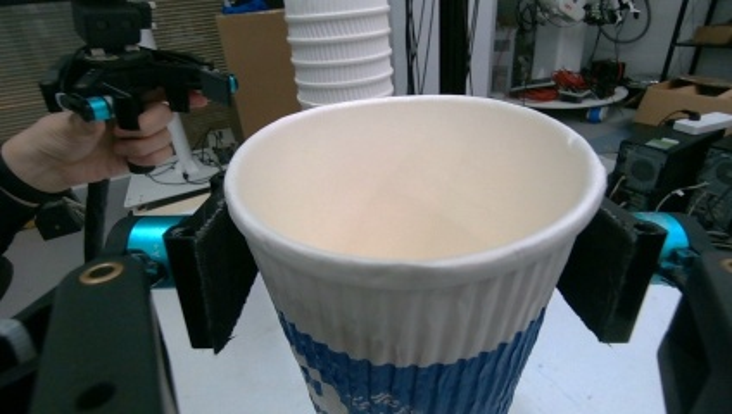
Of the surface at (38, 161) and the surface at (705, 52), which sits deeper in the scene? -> the surface at (705, 52)
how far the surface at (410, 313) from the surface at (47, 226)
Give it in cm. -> 233.3 cm
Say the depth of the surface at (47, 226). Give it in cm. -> 179.9 cm
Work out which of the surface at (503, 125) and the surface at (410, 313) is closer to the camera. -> the surface at (410, 313)
